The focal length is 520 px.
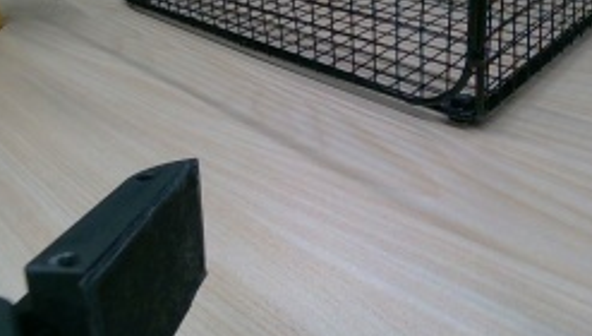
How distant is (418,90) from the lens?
0.250 m

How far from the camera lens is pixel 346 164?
21.7 centimetres

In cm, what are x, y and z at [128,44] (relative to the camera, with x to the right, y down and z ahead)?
(-10.9, -8.1, 35.3)

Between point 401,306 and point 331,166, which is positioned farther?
point 331,166

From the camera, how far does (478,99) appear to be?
213 mm

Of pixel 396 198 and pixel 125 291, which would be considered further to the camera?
pixel 396 198

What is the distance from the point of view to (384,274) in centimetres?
16.8

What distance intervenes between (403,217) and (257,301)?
5.9 cm

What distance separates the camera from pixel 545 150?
205 mm

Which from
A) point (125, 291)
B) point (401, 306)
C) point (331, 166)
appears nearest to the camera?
point (125, 291)

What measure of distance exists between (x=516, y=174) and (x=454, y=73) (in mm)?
83

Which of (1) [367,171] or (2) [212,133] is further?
(2) [212,133]

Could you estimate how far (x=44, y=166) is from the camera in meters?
0.248

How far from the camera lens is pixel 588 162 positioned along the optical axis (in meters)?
0.194

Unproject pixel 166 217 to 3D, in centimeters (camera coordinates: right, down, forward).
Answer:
(-1.8, 0.7, 7.7)

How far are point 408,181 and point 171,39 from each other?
212 millimetres

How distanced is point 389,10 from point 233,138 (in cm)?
16.0

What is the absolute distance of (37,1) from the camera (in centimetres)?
45.3

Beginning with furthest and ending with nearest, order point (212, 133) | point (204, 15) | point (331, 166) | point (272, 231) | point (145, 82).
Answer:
point (204, 15)
point (145, 82)
point (212, 133)
point (331, 166)
point (272, 231)

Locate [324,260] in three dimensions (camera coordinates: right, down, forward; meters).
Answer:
(0.010, 0.031, 0.177)

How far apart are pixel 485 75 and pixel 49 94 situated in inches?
9.34

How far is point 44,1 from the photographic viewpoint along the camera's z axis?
451mm
